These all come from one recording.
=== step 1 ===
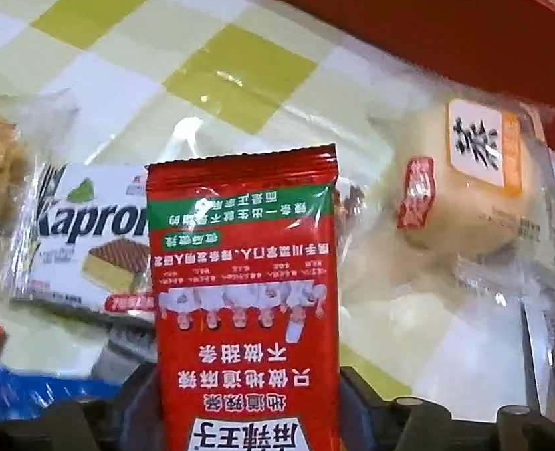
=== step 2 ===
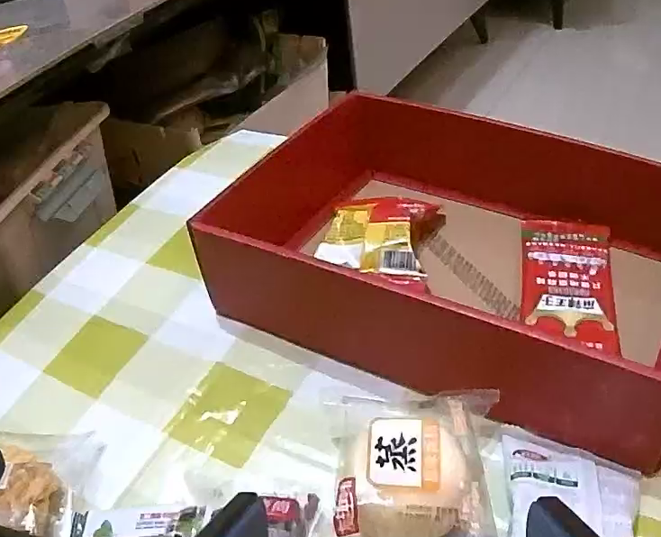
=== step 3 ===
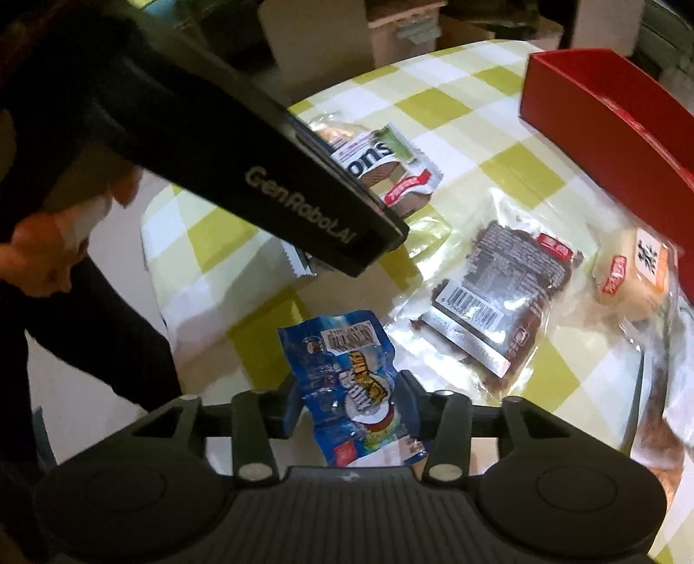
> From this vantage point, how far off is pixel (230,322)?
~8.3 inches
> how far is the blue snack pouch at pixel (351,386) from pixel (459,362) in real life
~3.0 inches
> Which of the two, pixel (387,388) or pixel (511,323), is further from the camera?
pixel (511,323)
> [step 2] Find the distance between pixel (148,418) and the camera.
~14.4 inches
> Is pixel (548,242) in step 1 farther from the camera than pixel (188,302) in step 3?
no
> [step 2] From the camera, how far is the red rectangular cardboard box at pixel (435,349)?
~12.8 inches
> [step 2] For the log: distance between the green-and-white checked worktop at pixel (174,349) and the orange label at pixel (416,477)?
~7.5 inches
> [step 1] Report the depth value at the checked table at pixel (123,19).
~9.8 inches
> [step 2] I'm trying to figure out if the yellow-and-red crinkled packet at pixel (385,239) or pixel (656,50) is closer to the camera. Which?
the yellow-and-red crinkled packet at pixel (385,239)
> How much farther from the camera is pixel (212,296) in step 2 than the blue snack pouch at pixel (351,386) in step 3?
11.1 inches
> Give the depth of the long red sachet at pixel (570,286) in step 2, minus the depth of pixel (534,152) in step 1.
8.5 inches
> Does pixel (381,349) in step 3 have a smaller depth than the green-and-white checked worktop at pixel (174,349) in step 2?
yes
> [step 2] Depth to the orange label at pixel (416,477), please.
~10.8 inches
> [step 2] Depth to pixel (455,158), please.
~18.5 inches
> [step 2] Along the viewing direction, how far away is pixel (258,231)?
~17.0 inches
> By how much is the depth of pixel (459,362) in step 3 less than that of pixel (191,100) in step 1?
1.9 inches
